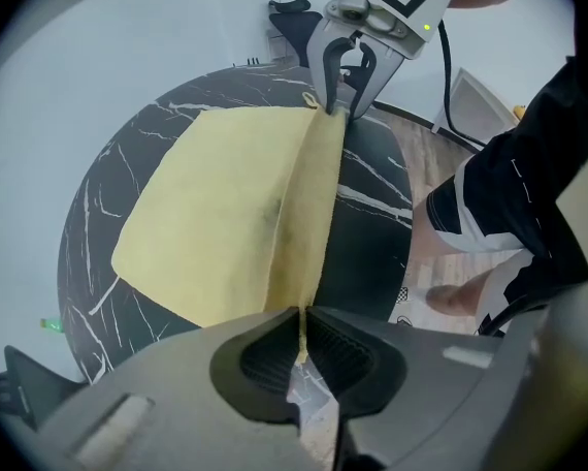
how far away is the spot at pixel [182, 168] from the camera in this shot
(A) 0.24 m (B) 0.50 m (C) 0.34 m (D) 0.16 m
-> (D) 0.16 m
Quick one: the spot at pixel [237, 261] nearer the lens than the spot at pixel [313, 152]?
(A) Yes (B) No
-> (A) Yes
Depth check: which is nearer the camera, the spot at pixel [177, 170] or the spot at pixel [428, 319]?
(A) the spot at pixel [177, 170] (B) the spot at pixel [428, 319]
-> (A) the spot at pixel [177, 170]
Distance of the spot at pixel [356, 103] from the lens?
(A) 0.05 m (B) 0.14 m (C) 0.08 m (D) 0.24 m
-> (B) 0.14 m
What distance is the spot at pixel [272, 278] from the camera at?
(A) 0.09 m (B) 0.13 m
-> (B) 0.13 m
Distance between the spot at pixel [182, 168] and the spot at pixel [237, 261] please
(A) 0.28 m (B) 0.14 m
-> (B) 0.14 m
